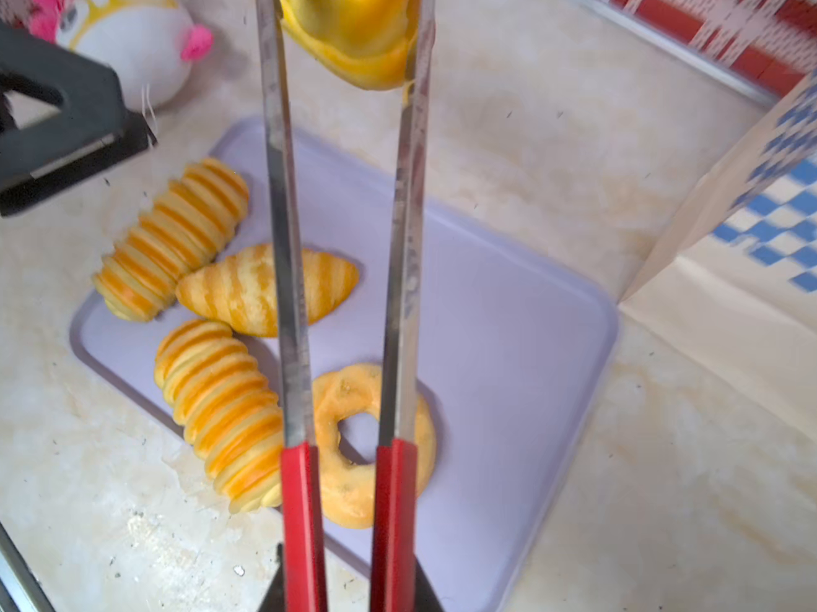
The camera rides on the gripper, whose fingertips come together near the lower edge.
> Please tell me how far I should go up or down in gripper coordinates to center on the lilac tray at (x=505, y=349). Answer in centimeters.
The gripper's vertical error to the lilac tray at (x=505, y=349), expressed in its own frame, is 5.8 centimeters down.
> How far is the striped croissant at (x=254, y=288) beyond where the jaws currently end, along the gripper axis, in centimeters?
About 22.9 centimeters, forward only.
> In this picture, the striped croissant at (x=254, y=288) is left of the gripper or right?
Easy: left.
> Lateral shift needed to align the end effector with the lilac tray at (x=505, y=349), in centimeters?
Roughly 12.7 centimeters right for the lilac tray at (x=505, y=349).
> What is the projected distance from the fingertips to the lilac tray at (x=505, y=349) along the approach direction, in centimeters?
Close to 23.0 centimeters.
